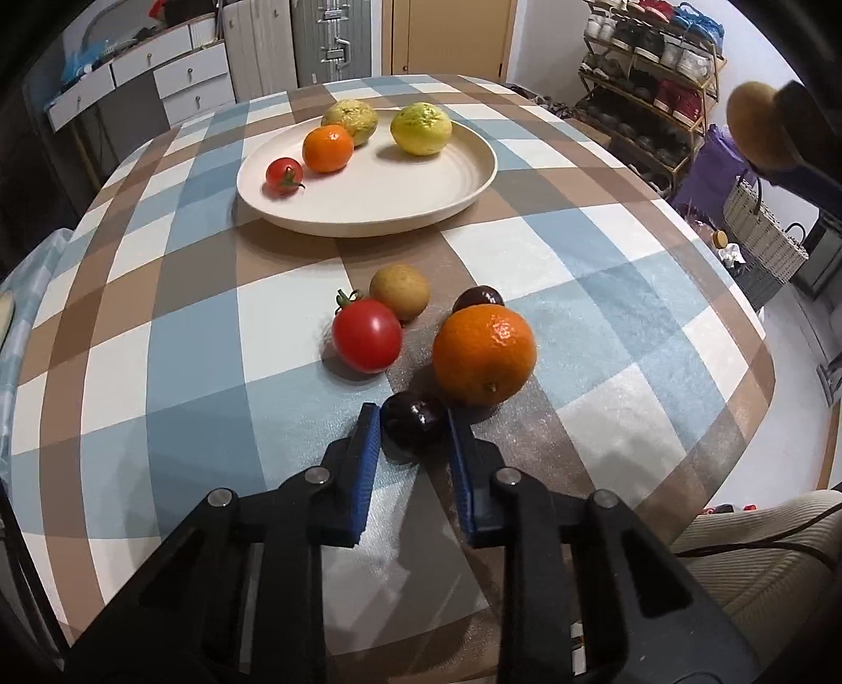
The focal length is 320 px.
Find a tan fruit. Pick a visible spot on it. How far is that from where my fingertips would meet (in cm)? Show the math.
Where the fingertips would meet: pixel (412, 415), depth ≈ 13.1 cm
Tan fruit: pixel (399, 292), depth ≈ 15.3 cm
Forward = object depth - fingertip depth = 15.3 - 13.1 = 2.2 cm
Right of the fingertips ≈ -0.6 cm
Down from the fingertips ≈ -5.3 cm
Total distance = √(forward² + right² + down²) = √(2.2² + (-0.6)² + (-5.3)²) = 5.8 cm
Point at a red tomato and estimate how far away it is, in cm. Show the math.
Location: (367, 335)
Opposite edges: (361, 372), (372, 298)
Apparent span = √((372 - 361)² + (372 - 298)²) = 75 px
Real span ≈ 3.3 cm
Distance from the camera = focal length × real span / apparent span = 320 × 3.3 / 75 = 14.1 cm
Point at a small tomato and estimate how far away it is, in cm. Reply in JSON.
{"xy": [284, 177], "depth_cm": 21.1}
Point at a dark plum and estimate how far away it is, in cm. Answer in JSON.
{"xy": [413, 425], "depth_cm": 12.0}
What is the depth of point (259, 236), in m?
0.206
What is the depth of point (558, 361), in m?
0.161
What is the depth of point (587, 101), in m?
1.254
